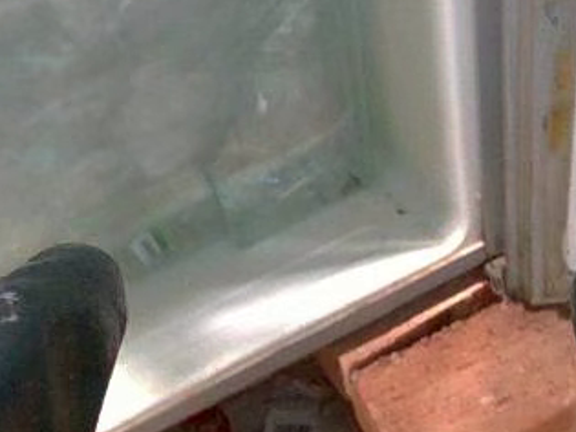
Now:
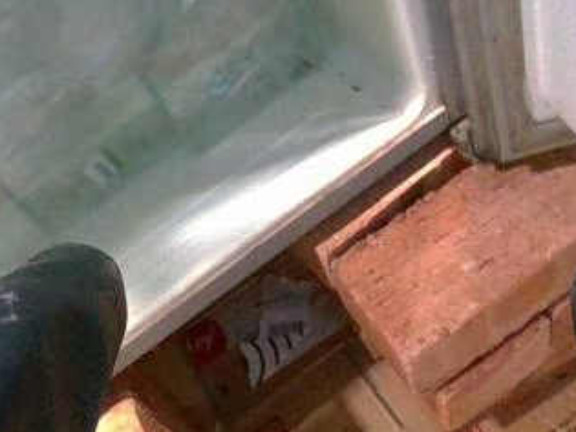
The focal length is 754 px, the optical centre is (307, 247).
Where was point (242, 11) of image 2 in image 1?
[306, 125]
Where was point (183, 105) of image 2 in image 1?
[236, 200]
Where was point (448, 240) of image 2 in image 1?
[470, 371]
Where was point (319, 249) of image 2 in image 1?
[342, 359]
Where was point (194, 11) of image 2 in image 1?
[264, 118]
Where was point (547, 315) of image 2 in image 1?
out of view
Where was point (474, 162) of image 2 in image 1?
[504, 299]
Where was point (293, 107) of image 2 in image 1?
[339, 219]
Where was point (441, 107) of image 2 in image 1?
[480, 242]
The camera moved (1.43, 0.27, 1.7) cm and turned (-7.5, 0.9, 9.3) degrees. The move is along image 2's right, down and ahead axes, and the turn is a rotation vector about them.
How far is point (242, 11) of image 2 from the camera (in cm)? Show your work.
Match in image 1: (306, 125)
Lens distortion: small
With the camera's turn undone = (306, 125) rotated by (7.5, -0.9, -9.3) degrees = (266, 24)
Shift in x = 266 - 242 = 24 px
Pixels from centre = 266 - 307 = -41 px
Depth = (focal length · move right - pixels from centre · move ahead) / shift = (754 · 1.43 - (-41) · 1.7) / 24 = (1078.22 - (-69.7)) / 24 = 1147.92 / 24 = 47.8 cm
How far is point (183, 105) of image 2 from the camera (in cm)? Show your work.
Match in image 1: (236, 200)
Lens distortion: small
With the camera's turn undone = (236, 200) rotated by (7.5, -0.9, -9.3) degrees = (208, 113)
Shift in x = 208 - 183 = 25 px
Pixels from centre = 208 - 307 = -99 px
Depth = (focal length · move right - pixels from centre · move ahead) / shift = (754 · 1.43 - (-99) · 1.7) / 25 = (1078.22 - (-168.3)) / 25 = 1246.52 / 25 = 49.9 cm
